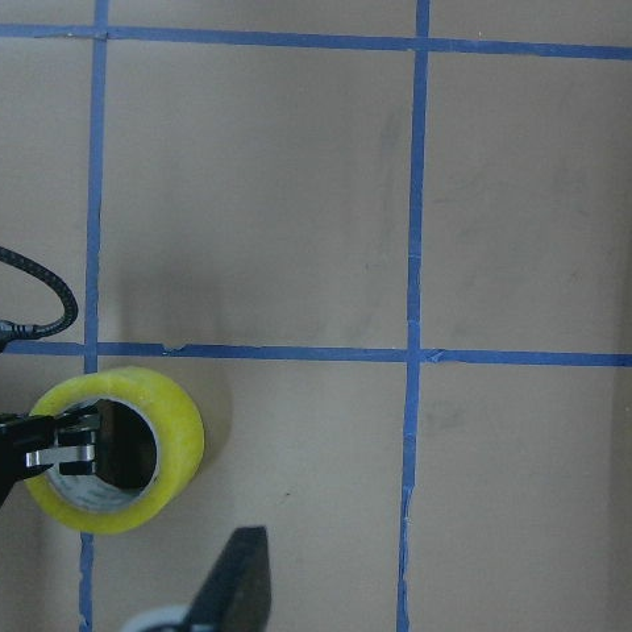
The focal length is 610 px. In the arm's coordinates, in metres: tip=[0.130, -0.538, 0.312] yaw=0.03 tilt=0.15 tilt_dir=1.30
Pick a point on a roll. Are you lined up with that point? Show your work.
Roll: pixel (91, 506)
Where the gripper would land: (407, 410)
Error right in the image ~ -0.224 m
Error up in the image ~ -0.059 m
Image right, in the arm's axes = (cos(yaw), sin(yaw)) = (cos(0.03), sin(0.03)) = (1.000, 0.030)
Image up, in the arm's axes = (-sin(yaw), cos(yaw)) = (-0.030, 1.000)
Move = error right * image right + error up * image up = -0.224 * (1.000, 0.030) + (-0.059) * (-0.030, 1.000) = (-0.222, -0.066) m
New position = tip + move = (0.130, -0.538) + (-0.222, -0.066) = (-0.092, -0.604) m
Distance to move = sqrt((-0.222)**2 + (-0.066)**2) = 0.232 m
Lined up (within 0.02 m)? 0.232 >= 0.02, so no
